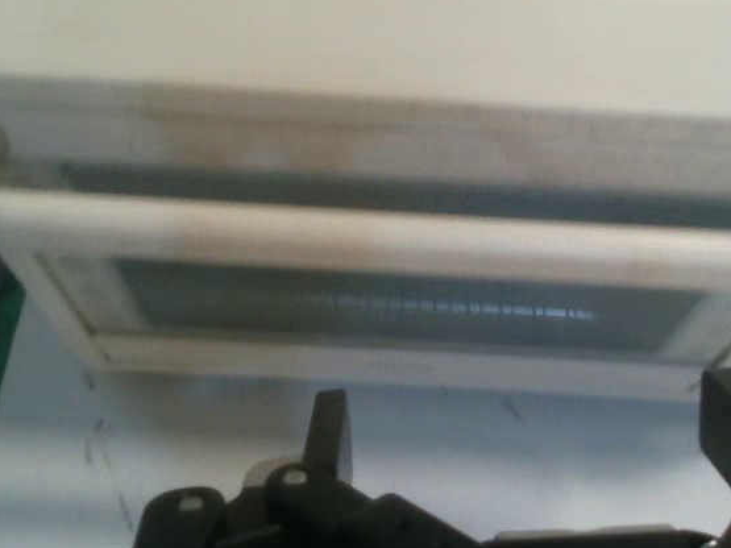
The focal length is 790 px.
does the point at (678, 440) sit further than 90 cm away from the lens No.
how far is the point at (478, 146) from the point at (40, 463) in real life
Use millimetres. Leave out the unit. 367
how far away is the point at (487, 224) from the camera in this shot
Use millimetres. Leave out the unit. 306
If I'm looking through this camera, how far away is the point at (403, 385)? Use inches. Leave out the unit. 21.8
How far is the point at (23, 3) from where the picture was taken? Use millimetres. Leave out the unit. 318
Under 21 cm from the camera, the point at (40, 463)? No.
